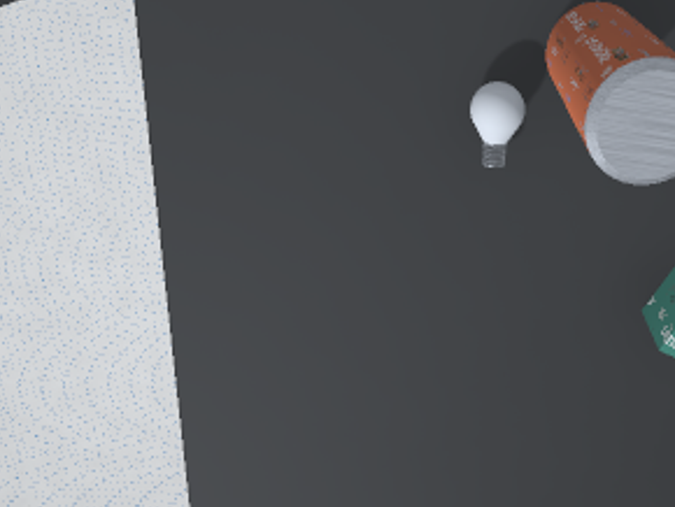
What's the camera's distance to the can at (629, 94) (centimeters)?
28 centimeters

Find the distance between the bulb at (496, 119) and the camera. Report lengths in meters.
0.39 meters

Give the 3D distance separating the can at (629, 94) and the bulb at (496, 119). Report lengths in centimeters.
12 centimeters

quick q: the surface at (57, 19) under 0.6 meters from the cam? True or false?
False

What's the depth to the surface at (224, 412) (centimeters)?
55 centimeters

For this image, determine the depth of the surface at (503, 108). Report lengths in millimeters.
392 millimeters

